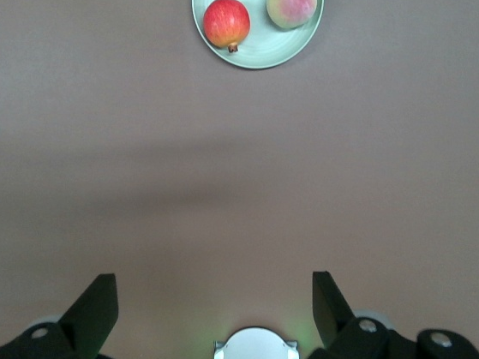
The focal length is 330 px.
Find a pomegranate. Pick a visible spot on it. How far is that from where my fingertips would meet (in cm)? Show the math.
Where the fingertips would meet: pixel (215, 277), depth: about 16.4 cm
Pomegranate: pixel (226, 20), depth: about 53.0 cm
Ahead = object depth - fingertip depth = 53.0 - 16.4 = 36.6 cm
Right of the fingertips: about -0.6 cm
Down from the fingertips: about -27.8 cm
Distance = sqrt(ahead^2 + right^2 + down^2) = sqrt(36.6^2 + (-0.6)^2 + (-27.8)^2) = 46.0 cm
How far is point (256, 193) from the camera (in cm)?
65.5
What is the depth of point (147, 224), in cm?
68.5
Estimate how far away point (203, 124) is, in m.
0.633
